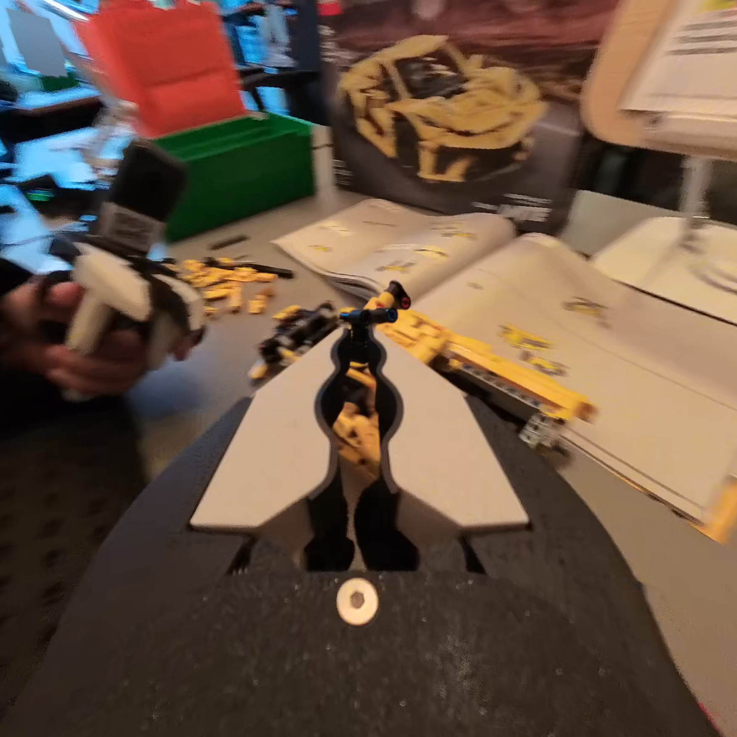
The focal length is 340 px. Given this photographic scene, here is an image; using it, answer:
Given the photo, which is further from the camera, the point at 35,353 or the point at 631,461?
the point at 35,353

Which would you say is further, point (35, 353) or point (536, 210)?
point (536, 210)

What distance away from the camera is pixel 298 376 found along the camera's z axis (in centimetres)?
10.3

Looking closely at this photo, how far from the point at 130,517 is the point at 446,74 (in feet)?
1.68

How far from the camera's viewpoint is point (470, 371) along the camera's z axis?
0.23 meters

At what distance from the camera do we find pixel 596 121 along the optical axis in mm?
297

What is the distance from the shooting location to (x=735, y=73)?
0.23m

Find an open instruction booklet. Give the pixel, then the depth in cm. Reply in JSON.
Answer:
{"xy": [528, 357], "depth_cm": 28.4}

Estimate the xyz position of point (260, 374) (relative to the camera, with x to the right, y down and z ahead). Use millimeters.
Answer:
(-96, 5, 296)

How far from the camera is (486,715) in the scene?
40mm

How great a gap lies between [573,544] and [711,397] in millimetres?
277

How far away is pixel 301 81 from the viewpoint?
0.98 m

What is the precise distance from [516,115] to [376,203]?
0.740 ft

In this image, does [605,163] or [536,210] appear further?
[605,163]

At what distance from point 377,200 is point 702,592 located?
1.825 ft

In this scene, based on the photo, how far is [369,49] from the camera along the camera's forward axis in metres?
0.43

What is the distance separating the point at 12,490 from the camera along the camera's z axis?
0.715 feet

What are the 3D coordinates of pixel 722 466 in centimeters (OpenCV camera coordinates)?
(21.6, 6.0, 21.2)
